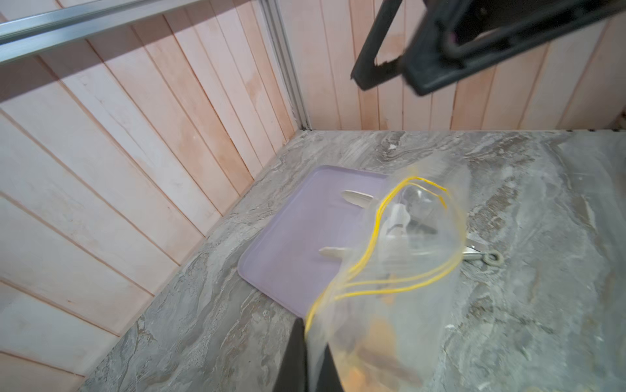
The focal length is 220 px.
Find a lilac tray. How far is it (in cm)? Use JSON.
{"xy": [283, 266], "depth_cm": 38.2}
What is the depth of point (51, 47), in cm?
27.3
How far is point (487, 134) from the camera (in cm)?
46.9
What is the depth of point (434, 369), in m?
0.24
